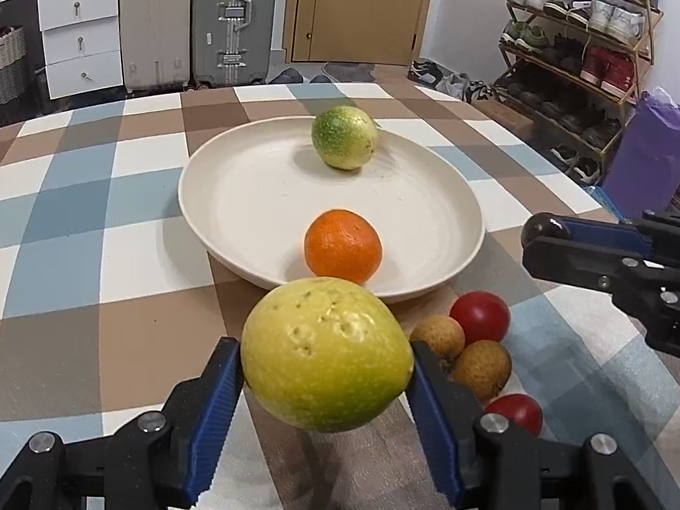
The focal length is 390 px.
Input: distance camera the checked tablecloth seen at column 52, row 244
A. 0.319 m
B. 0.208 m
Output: B
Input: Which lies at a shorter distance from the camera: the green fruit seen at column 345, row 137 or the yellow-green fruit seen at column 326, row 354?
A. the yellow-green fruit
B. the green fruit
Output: A
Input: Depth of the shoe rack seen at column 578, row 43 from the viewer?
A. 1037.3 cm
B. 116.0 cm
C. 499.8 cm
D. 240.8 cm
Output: B
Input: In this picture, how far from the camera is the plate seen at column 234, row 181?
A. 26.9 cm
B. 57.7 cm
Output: A
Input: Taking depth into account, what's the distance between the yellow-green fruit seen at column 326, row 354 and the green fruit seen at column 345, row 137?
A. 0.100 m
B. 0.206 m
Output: B
